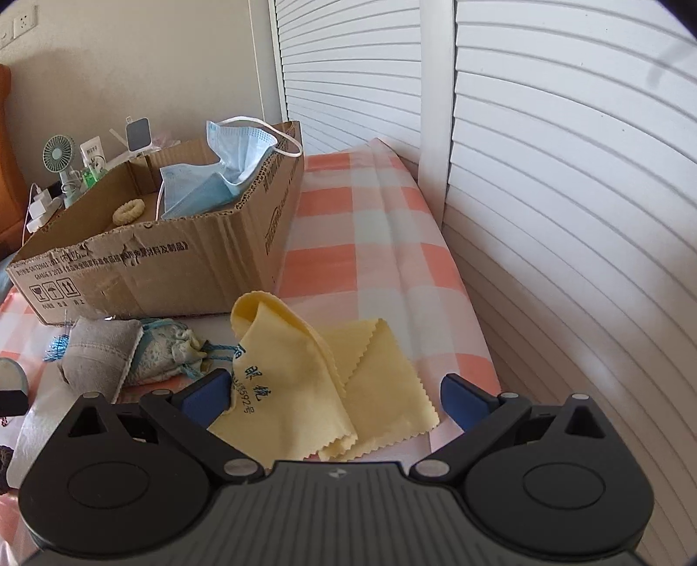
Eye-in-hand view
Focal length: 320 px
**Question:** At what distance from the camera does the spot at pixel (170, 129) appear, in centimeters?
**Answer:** approximately 82.0 cm

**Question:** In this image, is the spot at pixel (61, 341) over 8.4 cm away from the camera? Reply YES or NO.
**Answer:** YES

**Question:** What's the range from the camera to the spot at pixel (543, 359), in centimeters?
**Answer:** approximately 26.8 cm

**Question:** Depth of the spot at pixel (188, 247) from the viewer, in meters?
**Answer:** approximately 0.173 m

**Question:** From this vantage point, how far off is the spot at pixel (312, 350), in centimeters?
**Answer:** approximately 13.9 cm

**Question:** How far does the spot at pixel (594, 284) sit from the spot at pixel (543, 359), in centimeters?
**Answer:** approximately 10.5 cm

